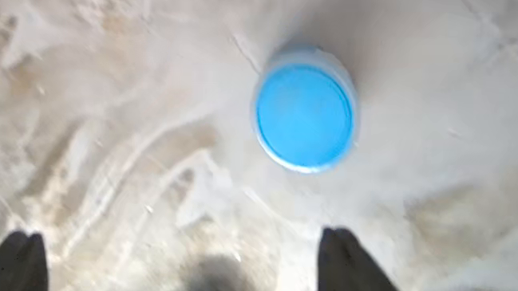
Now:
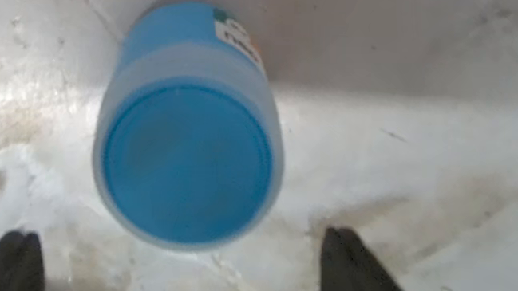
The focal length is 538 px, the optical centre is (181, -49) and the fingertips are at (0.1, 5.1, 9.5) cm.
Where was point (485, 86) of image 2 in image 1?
[514, 95]
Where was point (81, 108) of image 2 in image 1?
[240, 120]
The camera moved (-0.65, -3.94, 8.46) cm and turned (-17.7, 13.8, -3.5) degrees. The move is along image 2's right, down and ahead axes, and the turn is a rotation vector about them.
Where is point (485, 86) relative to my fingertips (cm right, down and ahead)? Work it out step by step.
Same point in image 1: (514, 95)
Lens distortion: small
With the camera's turn undone = (514, 95) rotated by (17.7, -13.8, 3.5) degrees = (344, -67)
Parallax in y = -67 - 86 = -153 px
Pixels from centre = -67 - (-49) = -18 px
Depth = (focal length * move down - pixels from centre * move ahead) / parallax = (538 * (-3.94) - (-18) * 8.46) / (-153) = (-2119.72 - (-152.28)) / (-153) = -1967.44 / (-153) = 12.9 cm
Right of the camera: about 7.3 cm
Down from the camera: about 3.0 cm
Offset = (right, down, depth) - fingertips = (7.3, 3.0, 12.9) - (0.1, 5.1, 9.5) = (7.2, -2.1, 3.4) cm
Is that point where the fingertips would close? no
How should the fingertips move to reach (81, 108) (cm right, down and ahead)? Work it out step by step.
Same point in image 1: (240, 120)
Lens distortion: small
With the camera's turn undone = (240, 120) rotated by (17.7, -13.8, 3.5) degrees = (104, -53)
Parallax in y = -53 - 108 = -161 px
Pixels from centre = -53 - (-49) = -4 px
Depth = (focal length * move down - pixels from centre * move ahead) / parallax = (538 * (-3.94) - (-4) * 8.46) / (-161) = (-2119.72 - (-33.84)) / (-161) = -2085.88 / (-161) = 13.0 cm
Right of the camera: about -2.4 cm
Down from the camera: about 3.6 cm
Offset = (right, down, depth) - fingertips = (-2.4, 3.6, 13.0) - (0.1, 5.1, 9.5) = (-2.5, -1.5, 3.5) cm
Is that point where the fingertips would close? no
